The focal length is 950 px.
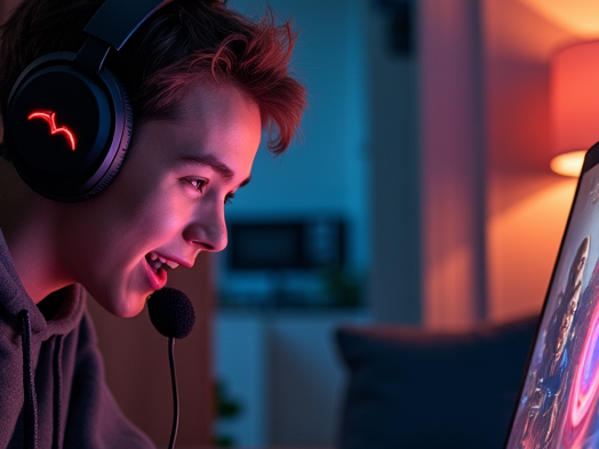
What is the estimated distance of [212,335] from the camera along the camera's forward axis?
300 centimetres

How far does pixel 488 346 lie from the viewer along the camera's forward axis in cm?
215

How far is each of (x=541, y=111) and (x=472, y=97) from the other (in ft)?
0.69

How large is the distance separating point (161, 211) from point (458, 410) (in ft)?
4.32

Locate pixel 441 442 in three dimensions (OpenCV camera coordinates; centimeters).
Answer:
(30, 46, 203)

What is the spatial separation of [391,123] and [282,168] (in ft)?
8.24

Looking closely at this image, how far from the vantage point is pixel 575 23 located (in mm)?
3056

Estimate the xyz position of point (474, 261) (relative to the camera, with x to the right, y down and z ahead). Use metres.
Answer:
(0.54, 0.12, 3.04)

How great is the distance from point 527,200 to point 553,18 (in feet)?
1.87

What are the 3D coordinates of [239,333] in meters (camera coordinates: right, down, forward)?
(-0.29, 0.53, 4.64)

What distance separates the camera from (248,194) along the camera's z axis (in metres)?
6.43

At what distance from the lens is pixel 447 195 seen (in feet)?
9.98

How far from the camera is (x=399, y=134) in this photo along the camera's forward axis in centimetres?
388

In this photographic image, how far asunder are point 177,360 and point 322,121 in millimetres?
3579

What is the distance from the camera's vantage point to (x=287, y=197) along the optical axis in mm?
6386

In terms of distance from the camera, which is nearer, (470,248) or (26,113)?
(26,113)

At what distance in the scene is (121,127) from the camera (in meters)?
0.85

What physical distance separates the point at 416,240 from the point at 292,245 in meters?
2.09

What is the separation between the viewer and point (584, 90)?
2.62 metres

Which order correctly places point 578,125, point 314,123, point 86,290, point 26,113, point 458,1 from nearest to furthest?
point 26,113 < point 86,290 < point 578,125 < point 458,1 < point 314,123

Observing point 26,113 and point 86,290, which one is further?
point 86,290

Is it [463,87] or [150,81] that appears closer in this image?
[150,81]

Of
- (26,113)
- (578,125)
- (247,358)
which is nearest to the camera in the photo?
(26,113)
